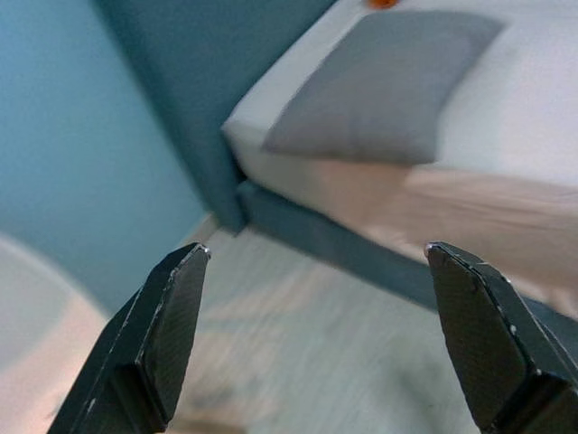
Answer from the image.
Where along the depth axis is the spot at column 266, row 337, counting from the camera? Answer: roughly 86.1 centimetres
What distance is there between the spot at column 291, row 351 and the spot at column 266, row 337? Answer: roughly 6.8 centimetres
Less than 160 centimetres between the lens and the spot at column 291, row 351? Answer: yes
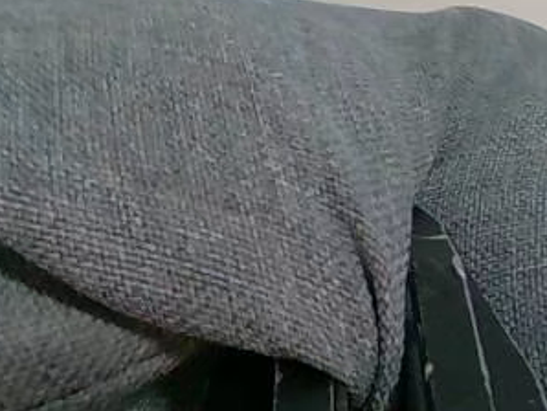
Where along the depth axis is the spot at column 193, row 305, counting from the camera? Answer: roughly 7.0 centimetres
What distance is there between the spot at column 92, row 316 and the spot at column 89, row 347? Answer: roughly 0.3 centimetres
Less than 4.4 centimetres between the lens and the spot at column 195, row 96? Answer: no
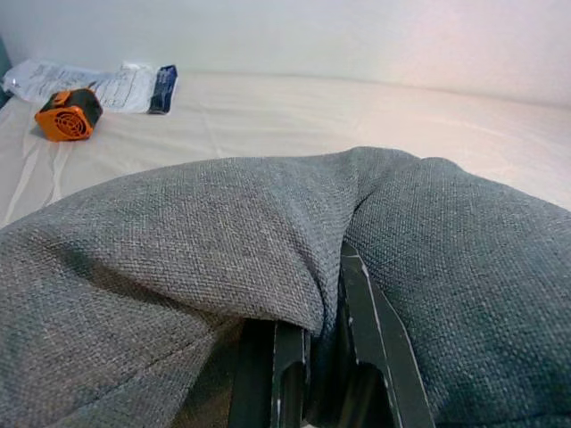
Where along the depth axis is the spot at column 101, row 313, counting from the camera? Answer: roughly 7.2 centimetres
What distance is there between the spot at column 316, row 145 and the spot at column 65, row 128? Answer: roughly 42.1 centimetres
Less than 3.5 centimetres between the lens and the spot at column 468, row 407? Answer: no
